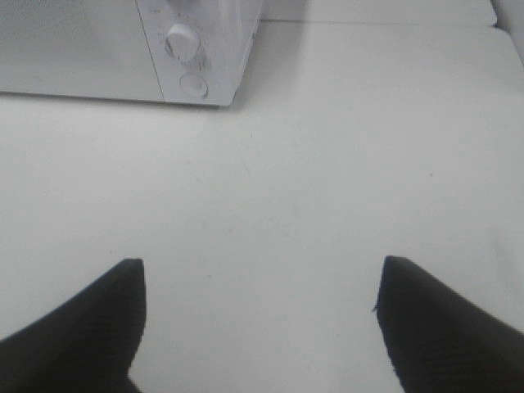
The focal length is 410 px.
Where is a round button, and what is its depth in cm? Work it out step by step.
Pixel: (182, 40)
Opposite edges: (167, 35), (198, 50)
Apparent size = sqrt((198 - 167)^2 + (50 - 35)^2) = 34 px
Actual size: about 3.6 cm
Depth = focal length * actual size / apparent size = 410 * 3.6 / 34 = 43.4 cm
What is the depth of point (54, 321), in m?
0.083
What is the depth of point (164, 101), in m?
0.548
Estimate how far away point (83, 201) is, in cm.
46.8
